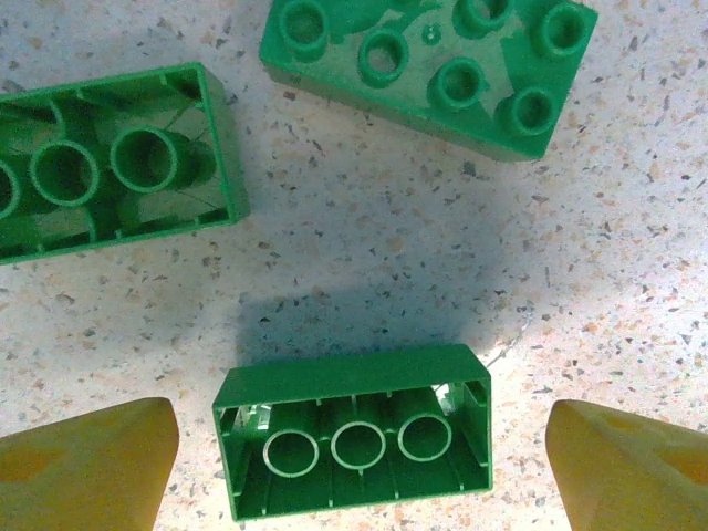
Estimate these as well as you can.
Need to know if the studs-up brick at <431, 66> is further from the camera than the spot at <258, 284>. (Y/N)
N

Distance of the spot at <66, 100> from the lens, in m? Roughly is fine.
0.09 meters

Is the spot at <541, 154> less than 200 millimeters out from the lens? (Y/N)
Y

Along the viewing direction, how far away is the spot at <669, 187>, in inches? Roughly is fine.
5 inches

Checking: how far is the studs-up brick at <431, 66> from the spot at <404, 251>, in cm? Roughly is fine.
5 centimeters

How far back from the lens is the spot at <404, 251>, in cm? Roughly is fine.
11 centimeters

